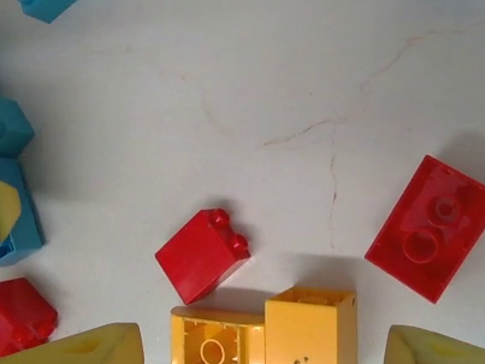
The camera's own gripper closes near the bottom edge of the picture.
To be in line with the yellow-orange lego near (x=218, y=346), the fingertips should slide 2 cm to the left.
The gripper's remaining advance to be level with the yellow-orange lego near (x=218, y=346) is 9 cm.
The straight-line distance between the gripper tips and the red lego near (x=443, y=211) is 11 cm.
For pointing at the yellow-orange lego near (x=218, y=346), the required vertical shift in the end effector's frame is down.
